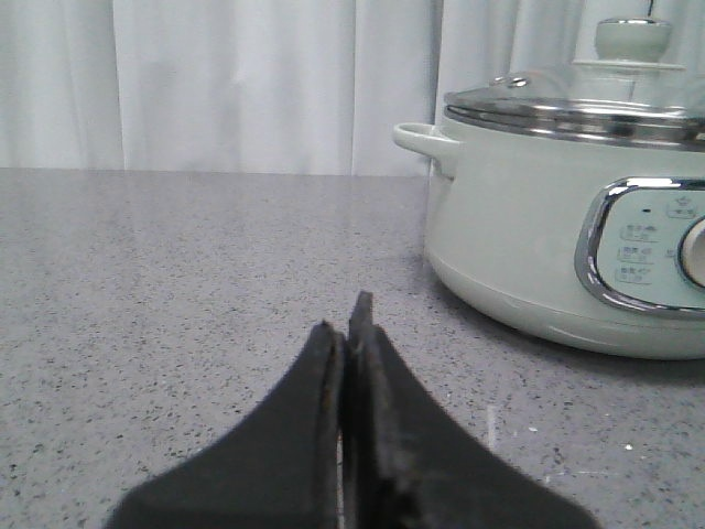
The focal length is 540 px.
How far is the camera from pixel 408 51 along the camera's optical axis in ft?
2.397

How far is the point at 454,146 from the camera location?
0.344m

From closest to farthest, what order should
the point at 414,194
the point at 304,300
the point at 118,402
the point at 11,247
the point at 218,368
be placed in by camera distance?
the point at 118,402 → the point at 218,368 → the point at 304,300 → the point at 11,247 → the point at 414,194

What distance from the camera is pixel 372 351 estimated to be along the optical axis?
0.100 m

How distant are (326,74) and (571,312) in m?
0.530

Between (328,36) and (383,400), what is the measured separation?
27.60 inches

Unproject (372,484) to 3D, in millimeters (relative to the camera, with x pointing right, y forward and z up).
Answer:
(2, 69, -31)

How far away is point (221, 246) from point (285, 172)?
0.311 metres

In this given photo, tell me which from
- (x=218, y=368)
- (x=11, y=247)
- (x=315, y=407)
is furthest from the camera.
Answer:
(x=11, y=247)

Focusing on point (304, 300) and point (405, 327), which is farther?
point (304, 300)

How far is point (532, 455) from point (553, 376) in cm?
7.2

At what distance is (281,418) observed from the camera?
74 mm

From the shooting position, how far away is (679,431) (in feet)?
0.862

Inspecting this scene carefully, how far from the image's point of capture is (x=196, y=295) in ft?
1.287

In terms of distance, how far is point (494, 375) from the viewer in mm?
304

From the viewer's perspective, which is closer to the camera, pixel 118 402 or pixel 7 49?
pixel 118 402

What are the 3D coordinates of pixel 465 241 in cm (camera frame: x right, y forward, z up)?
(7.1, 34.5, -0.1)

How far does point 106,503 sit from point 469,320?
239mm

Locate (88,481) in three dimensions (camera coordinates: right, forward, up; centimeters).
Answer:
(-10.9, 22.3, -9.9)

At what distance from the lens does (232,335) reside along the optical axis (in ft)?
1.112

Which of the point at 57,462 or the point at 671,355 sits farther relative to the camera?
the point at 671,355

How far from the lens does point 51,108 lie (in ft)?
2.381

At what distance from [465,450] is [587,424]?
23.2cm
